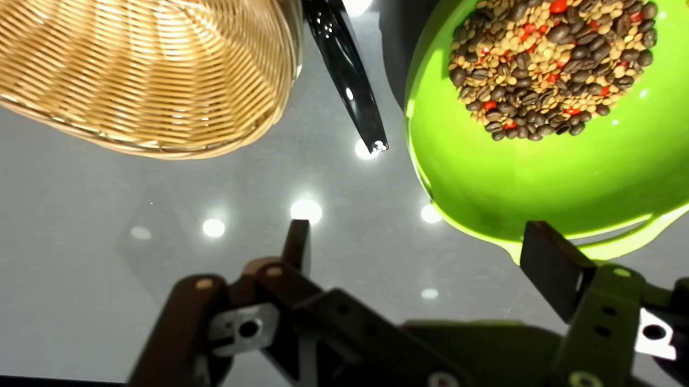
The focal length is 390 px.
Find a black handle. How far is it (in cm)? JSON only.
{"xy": [352, 89], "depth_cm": 27.6}
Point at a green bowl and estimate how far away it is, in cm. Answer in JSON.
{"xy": [599, 181], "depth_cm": 26.9}
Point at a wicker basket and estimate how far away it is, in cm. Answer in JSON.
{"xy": [159, 77], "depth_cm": 25.7}
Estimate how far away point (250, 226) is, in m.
0.394
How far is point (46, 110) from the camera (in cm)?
23.2
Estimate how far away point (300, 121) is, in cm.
30.7
